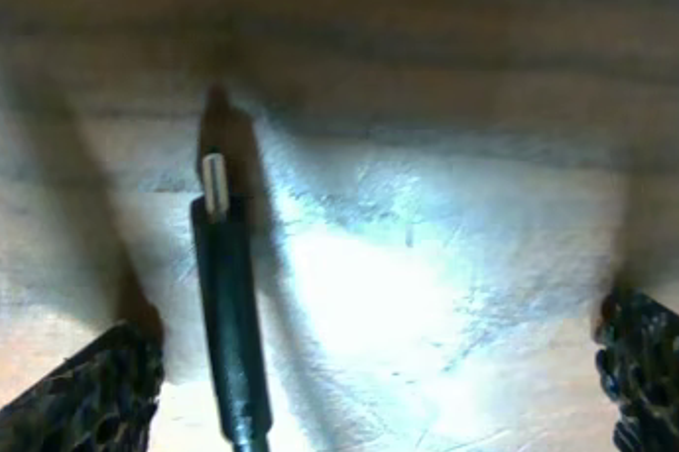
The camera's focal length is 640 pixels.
Q: Give the lateral move that would center the gripper on the charger @ (229,315). I need it in inches.
A: 0.6 inches to the left.
Q: What's the vertical misalignment between the gripper heading and the charger @ (229,315), seen in the wrist cam, in inches?
A: 0.8 inches up.
